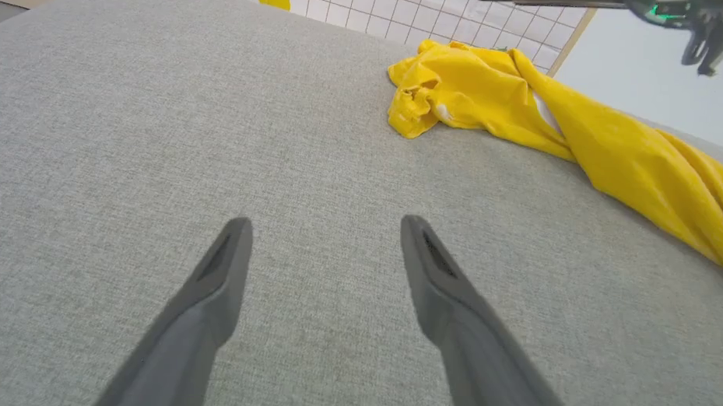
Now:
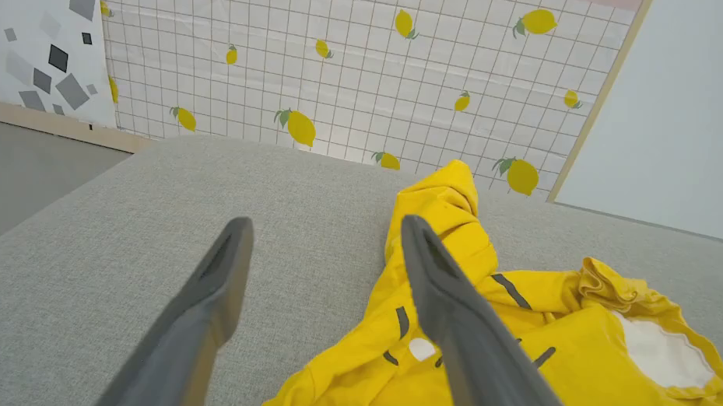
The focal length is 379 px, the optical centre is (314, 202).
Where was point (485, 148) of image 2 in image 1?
[476, 34]
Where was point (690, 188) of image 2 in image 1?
[674, 97]
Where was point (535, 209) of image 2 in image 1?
hidden
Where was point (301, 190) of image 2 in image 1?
[262, 40]
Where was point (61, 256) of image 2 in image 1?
out of view
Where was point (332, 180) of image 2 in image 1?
[301, 34]
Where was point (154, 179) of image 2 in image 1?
[79, 17]
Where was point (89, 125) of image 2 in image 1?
out of view
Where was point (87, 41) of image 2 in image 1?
out of view
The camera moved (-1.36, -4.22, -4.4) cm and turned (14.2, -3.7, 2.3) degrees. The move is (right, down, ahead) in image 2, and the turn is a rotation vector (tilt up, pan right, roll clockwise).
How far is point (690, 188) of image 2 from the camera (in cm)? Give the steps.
Same point in image 1: (674, 97)
Lens distortion: too large to triangulate
Depth ≈ 101.7 cm
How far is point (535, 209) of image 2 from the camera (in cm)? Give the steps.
Same point in image 1: hidden, so can't triangulate
Depth ≈ 45.4 cm
